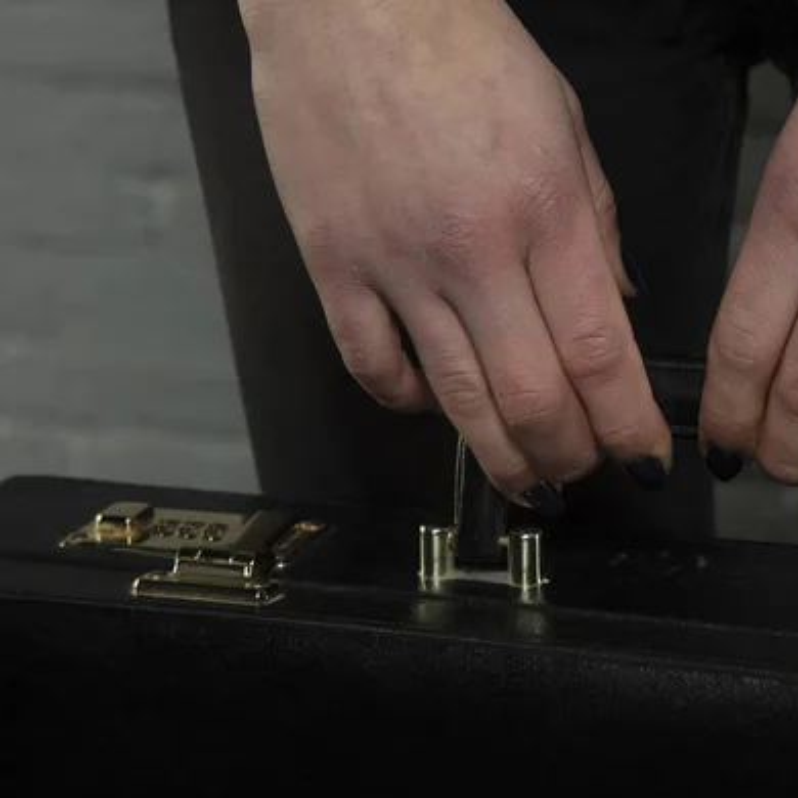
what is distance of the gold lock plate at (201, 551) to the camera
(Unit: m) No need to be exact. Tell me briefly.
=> The z-distance from the camera to the gold lock plate at (201, 551) is 0.86 m.
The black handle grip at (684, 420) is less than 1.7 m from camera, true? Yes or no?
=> yes
